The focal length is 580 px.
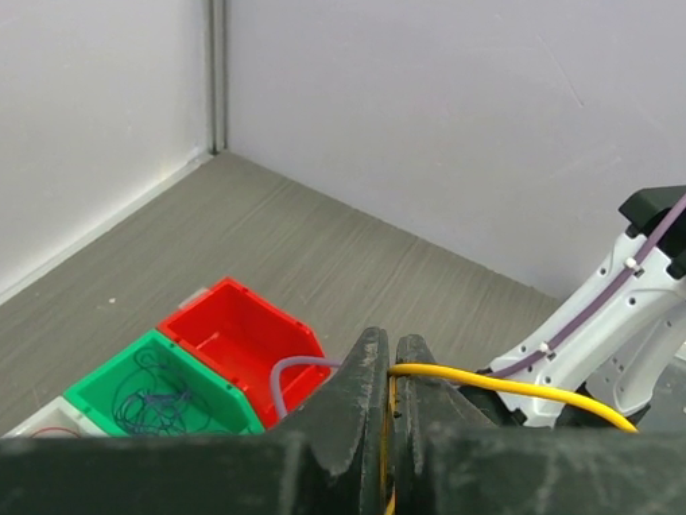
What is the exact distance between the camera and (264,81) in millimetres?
1018

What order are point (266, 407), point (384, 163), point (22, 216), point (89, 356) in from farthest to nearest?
point (384, 163), point (22, 216), point (89, 356), point (266, 407)

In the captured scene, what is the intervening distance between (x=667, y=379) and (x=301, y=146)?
0.720 metres

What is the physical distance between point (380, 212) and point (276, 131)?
23.8cm

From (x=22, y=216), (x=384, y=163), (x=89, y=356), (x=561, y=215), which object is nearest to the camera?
(x=89, y=356)

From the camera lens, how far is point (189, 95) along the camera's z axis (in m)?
1.022

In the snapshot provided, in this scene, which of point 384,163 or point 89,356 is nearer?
point 89,356

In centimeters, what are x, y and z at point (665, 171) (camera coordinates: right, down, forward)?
(45.2, -12.0, 77.7)

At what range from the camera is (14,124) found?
2.457 ft

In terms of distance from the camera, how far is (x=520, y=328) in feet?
2.910

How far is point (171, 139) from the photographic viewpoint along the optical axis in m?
1.030

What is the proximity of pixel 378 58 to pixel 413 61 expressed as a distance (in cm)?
5.7

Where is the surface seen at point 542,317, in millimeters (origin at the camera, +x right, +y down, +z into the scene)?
(321, 96, 909)

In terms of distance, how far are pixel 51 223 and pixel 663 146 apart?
0.864m

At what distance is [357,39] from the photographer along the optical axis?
0.893 meters

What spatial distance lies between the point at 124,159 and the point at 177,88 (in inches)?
5.81

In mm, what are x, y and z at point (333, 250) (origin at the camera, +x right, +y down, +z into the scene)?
(-13, -12, 966)

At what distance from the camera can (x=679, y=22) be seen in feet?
2.207

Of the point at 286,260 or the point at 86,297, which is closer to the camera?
the point at 86,297

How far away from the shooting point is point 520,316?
90.7 cm

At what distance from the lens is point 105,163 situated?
3.005 ft

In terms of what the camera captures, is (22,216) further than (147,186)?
No

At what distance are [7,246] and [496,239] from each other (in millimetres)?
723
